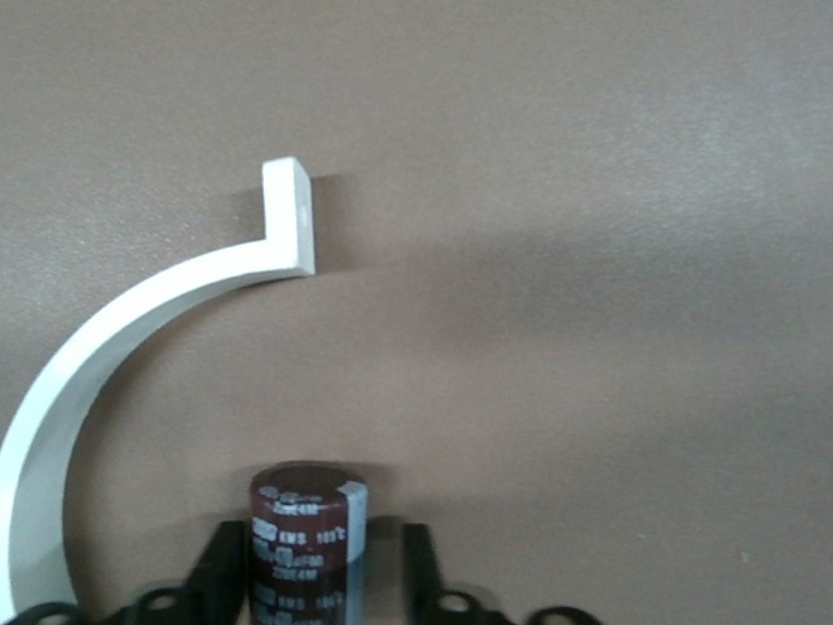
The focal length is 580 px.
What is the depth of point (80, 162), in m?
0.153
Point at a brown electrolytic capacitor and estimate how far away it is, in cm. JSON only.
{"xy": [309, 505], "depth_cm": 13.4}
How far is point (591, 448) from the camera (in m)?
0.158
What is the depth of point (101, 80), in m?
0.150
